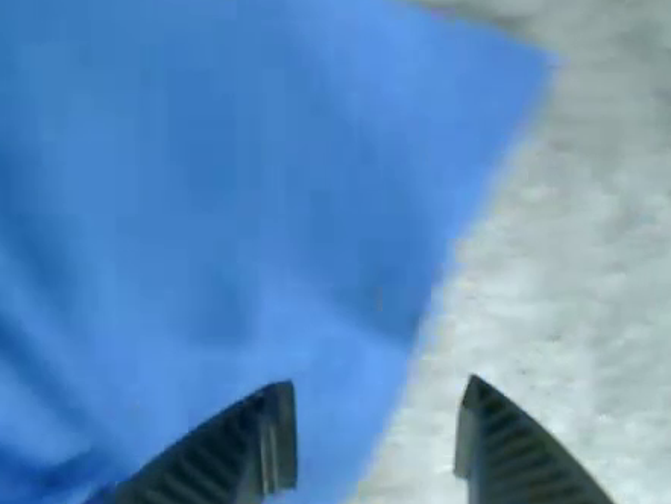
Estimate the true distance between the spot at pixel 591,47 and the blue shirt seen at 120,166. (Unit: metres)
0.084m
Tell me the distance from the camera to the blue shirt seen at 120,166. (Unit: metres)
0.123m
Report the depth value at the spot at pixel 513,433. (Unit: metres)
0.110m
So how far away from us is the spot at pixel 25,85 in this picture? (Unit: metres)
0.116m
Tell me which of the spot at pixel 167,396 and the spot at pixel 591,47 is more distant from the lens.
the spot at pixel 167,396
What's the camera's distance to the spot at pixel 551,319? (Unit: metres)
0.142m
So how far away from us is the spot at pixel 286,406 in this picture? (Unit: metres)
0.125m
